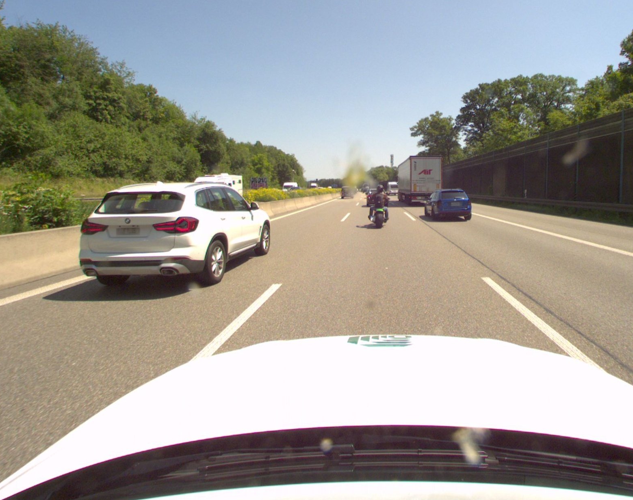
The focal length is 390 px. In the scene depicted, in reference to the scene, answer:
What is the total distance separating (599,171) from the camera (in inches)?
711

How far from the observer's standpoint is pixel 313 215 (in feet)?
77.8

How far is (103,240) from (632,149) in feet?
65.6

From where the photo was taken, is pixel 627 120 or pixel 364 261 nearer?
pixel 364 261

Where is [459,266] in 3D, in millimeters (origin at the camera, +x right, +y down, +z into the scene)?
(2766, 323, 7378)

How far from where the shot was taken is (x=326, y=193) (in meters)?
52.1

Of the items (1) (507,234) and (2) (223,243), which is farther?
(1) (507,234)

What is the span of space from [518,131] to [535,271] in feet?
233

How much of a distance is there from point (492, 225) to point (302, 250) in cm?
882

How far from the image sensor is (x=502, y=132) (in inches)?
2496

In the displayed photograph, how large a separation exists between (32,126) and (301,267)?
146ft

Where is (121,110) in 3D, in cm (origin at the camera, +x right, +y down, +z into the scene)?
(-2794, -2032, 5982)

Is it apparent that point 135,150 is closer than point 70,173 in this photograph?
No

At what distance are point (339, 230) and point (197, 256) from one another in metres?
8.51

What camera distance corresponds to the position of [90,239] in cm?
541

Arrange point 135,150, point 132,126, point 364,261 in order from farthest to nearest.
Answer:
point 132,126 → point 135,150 → point 364,261

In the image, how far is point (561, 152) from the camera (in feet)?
72.1

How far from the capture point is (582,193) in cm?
1985

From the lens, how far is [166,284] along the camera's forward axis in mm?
5595

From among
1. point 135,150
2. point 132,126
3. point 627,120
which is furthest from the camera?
point 132,126

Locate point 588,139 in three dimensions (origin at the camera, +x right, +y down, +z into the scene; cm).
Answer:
(1484, -580, 1898)

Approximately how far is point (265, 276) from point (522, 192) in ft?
90.4

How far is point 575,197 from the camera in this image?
2054 centimetres
